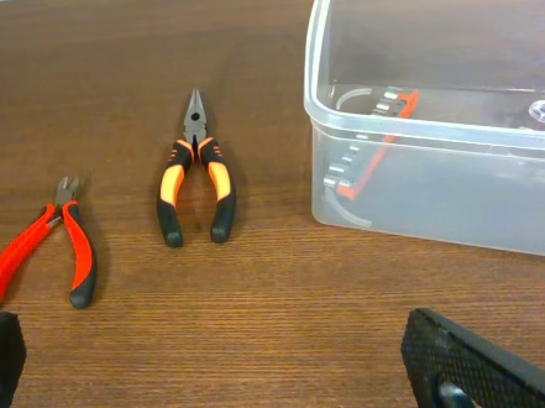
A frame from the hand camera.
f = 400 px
With respect to the gripper tips, the lateral displacement of the container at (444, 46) is 18.1 cm to the right.
The gripper's vertical error to the container, expressed in its own frame, is 3.6 cm up.
The orange-and-black-handled pliers at (62, 212) sit 22.0 cm from the gripper's fingertips.
From the lens, the container is about 31.6 cm away.
